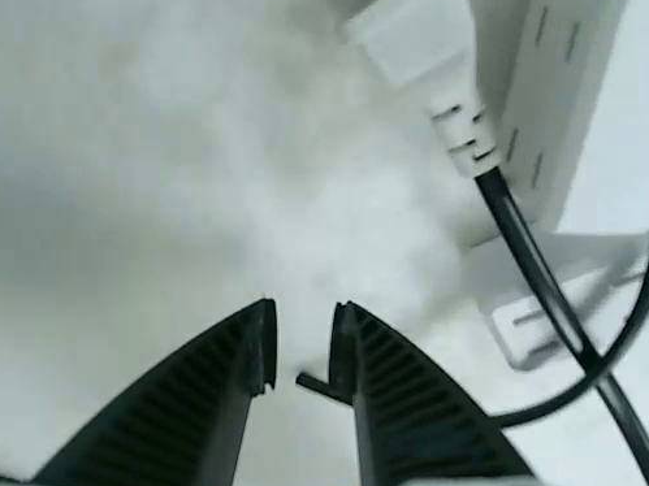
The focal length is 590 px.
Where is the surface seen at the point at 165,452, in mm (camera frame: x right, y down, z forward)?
(-24, 31, 87)

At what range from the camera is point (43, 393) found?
0.182 meters

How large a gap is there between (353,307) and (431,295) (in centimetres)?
3.7

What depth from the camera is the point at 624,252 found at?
0.135 m

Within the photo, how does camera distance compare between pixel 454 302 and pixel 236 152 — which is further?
pixel 454 302

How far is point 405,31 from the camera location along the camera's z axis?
4.05 inches

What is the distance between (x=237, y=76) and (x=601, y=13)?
0.066 m

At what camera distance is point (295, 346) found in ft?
0.562

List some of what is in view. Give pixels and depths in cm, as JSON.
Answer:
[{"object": "white power strip", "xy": [618, 69], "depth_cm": 9.1}]

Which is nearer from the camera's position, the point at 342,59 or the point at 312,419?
the point at 342,59

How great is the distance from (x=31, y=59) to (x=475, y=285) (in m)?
0.110

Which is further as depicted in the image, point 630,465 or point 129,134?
point 630,465

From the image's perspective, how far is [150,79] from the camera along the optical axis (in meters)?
0.119

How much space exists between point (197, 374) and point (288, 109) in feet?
0.187

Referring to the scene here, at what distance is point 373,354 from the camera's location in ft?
0.371

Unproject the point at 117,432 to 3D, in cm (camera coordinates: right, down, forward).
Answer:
(-3.2, 2.9, 9.0)

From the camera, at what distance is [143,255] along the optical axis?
0.148m

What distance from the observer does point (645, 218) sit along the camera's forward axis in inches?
4.25
